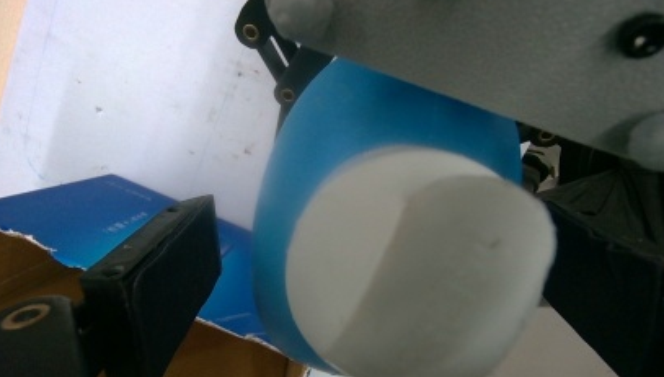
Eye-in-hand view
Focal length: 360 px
> distance the surface at <243, 343> and the surface at <12, 70>
Report lengths in millimeters. Number only.
356
> How far is the surface at <77, 62> from me, looking through this camera in millimeters? Number only.
351
> Say the depth of the surface at <245, 356>. Report lengths in millimeters. Number only.
340
> From the camera, how far is the surface at <26, 20> in millimeters? Number only.
344
> I want to know how far the surface at <12, 70> is from the camera. Report lengths in millimeters. Number only.
354
> How far is the surface at <245, 356> to the surface at <426, 222> in millimeters? Number only.
335
> Say the depth of the surface at <84, 325>. Report lengths in millimeters. Number only.
61
> Where along the depth axis is the surface at <243, 343>, counting from the camera in millimeters? Number only.
354
